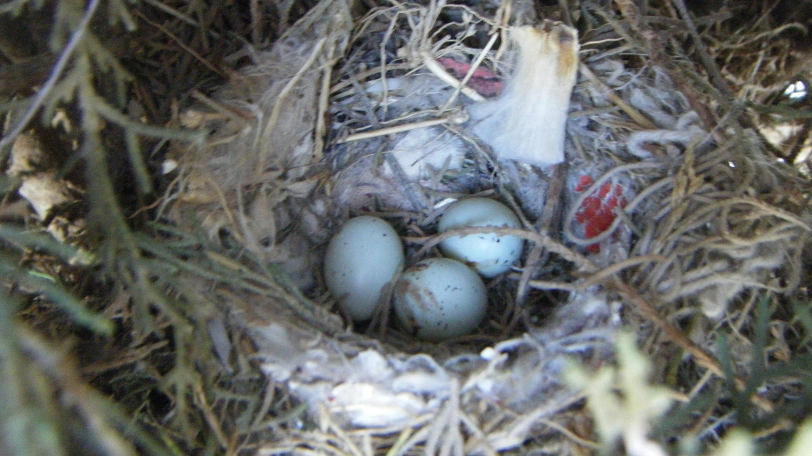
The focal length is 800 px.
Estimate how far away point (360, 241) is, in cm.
13.9
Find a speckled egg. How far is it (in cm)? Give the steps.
Pixel: (362, 263)
Edge pixels: (348, 314), (375, 217)
Span in pixels = sqrt((375 - 348)^2 + (314 - 217)^2) = 101 px
Actual span: about 1.8 cm
Depth = focal length * actual span / span in pixels = 800 * 1.8 / 101 = 14.3 cm
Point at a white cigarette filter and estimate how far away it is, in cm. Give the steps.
Pixel: (533, 96)
Edge pixels: (513, 158), (557, 22)
Span in pixels = sqrt((557 - 513)^2 + (158 - 22)^2) = 143 px
Actual span: about 2.5 cm
Depth = focal length * actual span / span in pixels = 800 * 2.5 / 143 = 14.0 cm
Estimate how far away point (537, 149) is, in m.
0.14
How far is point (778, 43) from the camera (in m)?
0.15
